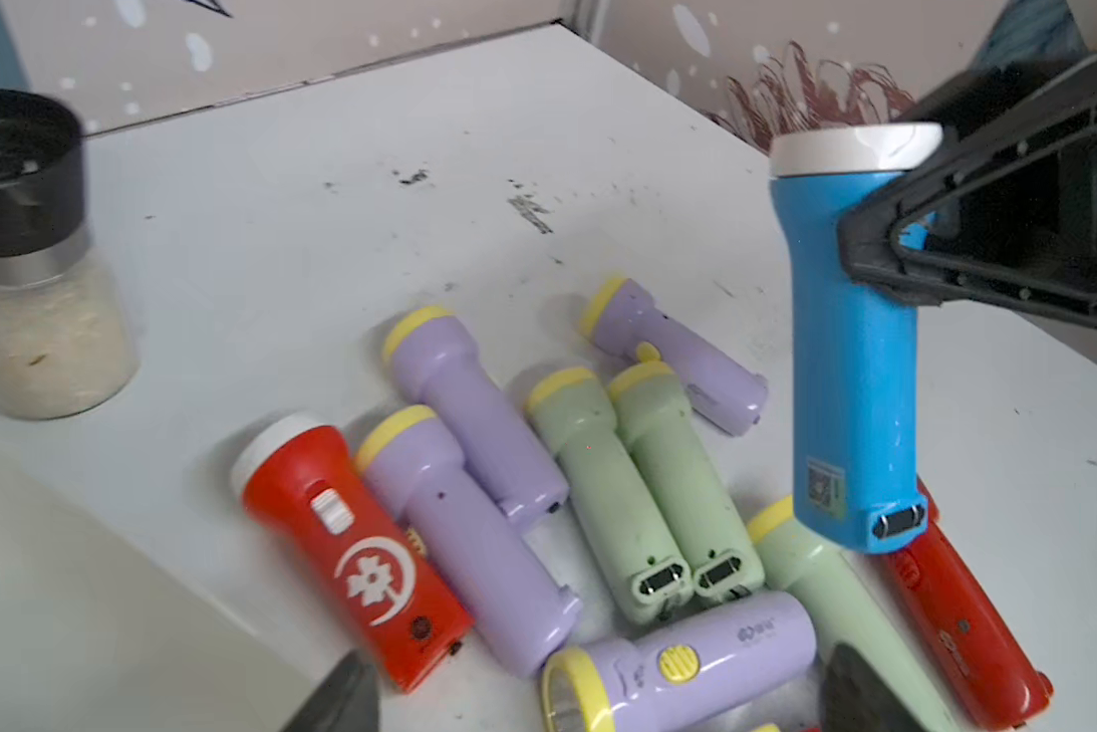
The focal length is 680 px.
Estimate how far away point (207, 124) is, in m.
0.504
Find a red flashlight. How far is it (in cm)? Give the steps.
Pixel: (294, 480)
Opposite edges: (261, 433), (449, 655)
Span in the image = √((449 − 261)² + (655 − 433)²) = 291 px
Real span ≈ 11.7 cm
Distance from the camera = focal length × real span ÷ span in the image = 680 × 11.7 ÷ 291 = 27.3 cm
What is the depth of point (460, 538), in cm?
29.3
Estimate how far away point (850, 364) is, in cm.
19.5
